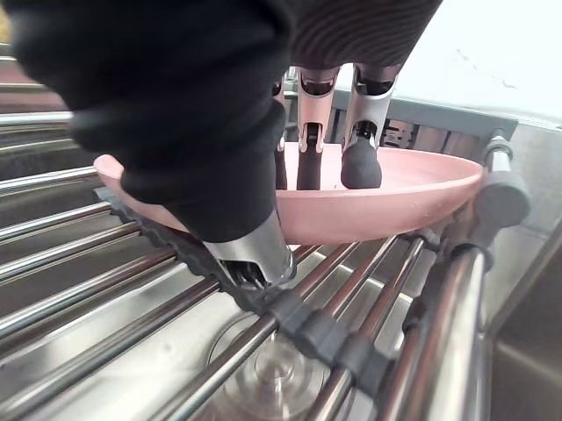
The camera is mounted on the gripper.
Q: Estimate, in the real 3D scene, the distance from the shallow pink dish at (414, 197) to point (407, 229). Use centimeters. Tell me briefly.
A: Roughly 1.5 cm.
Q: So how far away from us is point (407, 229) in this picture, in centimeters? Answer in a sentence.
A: Point (407, 229) sits about 9.4 cm away.
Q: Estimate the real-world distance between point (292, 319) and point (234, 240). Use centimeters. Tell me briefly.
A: 4.9 cm or so.
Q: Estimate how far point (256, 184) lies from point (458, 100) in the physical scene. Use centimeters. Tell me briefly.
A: Close to 40.8 cm.
